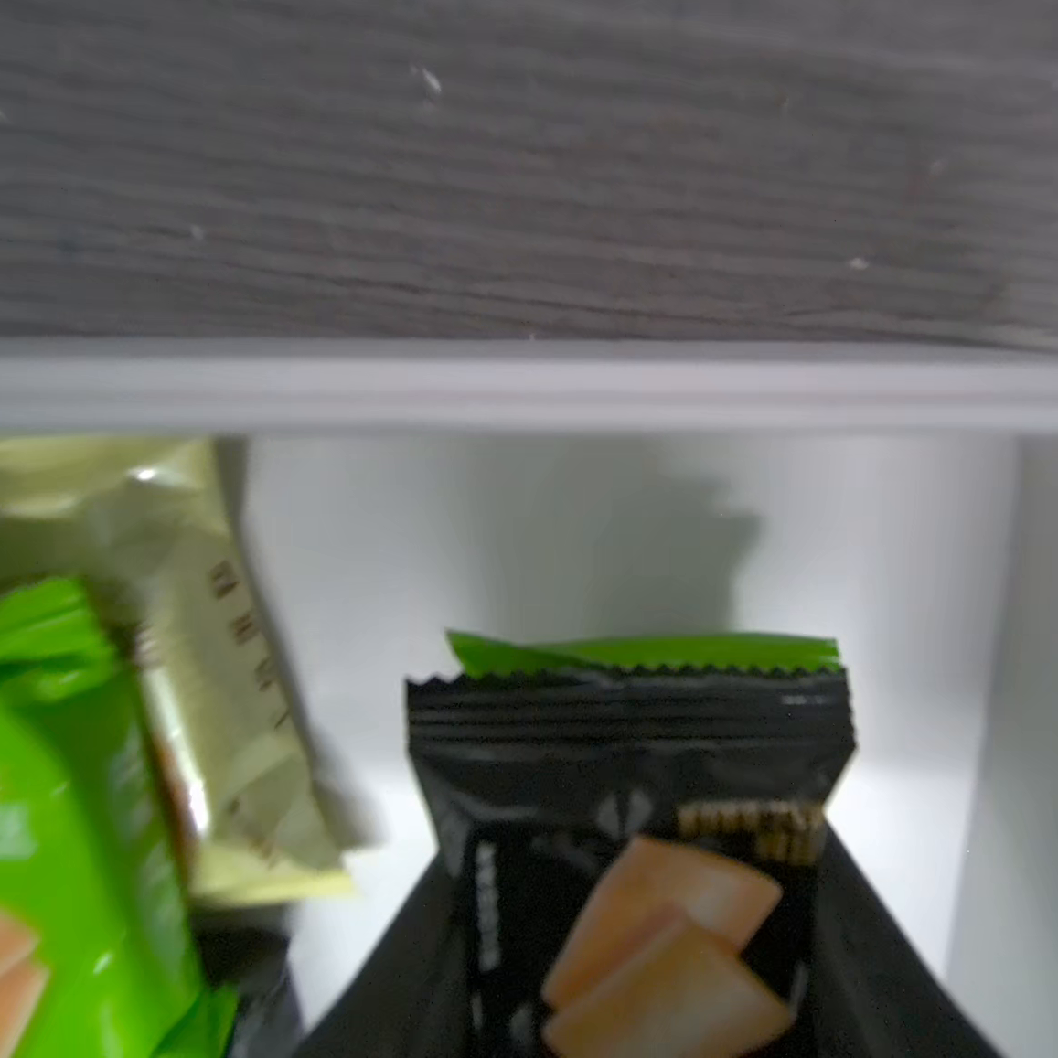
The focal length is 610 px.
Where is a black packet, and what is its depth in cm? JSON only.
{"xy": [627, 796], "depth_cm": 6.5}
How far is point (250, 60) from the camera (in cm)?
8.4
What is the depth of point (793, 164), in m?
0.090
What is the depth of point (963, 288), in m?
0.096
